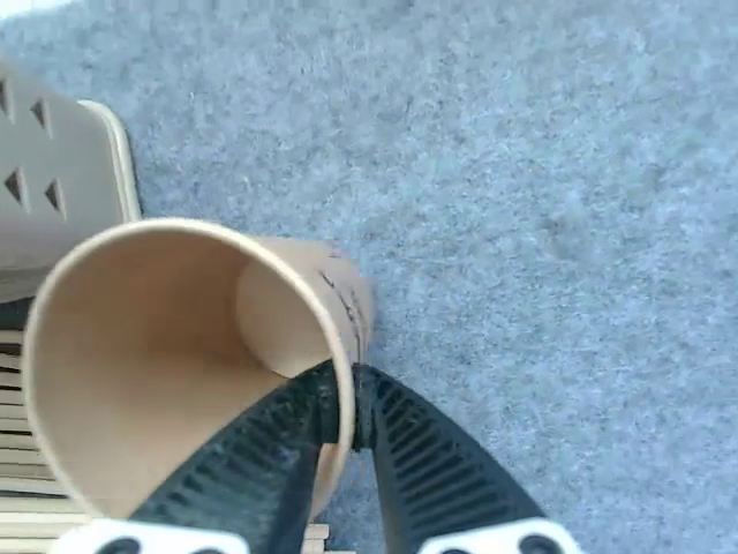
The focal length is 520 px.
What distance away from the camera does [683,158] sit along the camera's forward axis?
0.20 meters

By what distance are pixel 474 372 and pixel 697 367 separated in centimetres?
8.4

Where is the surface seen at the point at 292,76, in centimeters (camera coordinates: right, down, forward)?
(-3.5, -7.9, 20.5)

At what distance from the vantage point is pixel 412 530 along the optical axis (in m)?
0.08

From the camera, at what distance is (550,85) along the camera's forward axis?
0.20 meters

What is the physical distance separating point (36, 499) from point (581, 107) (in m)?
0.27

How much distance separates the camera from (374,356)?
0.678 feet

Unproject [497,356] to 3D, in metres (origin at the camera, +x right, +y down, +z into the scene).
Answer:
(0.045, 0.031, 0.203)

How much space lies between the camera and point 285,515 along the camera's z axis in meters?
0.08

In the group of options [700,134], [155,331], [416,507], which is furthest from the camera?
[700,134]

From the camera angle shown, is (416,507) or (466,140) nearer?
(416,507)

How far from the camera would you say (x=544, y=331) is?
0.20m

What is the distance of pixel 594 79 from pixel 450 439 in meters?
0.16

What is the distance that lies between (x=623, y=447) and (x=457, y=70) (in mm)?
158

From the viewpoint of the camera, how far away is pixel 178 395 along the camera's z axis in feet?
0.51

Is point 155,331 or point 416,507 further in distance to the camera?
point 155,331

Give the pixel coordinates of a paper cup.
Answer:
[174,359]

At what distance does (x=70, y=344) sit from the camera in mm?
125
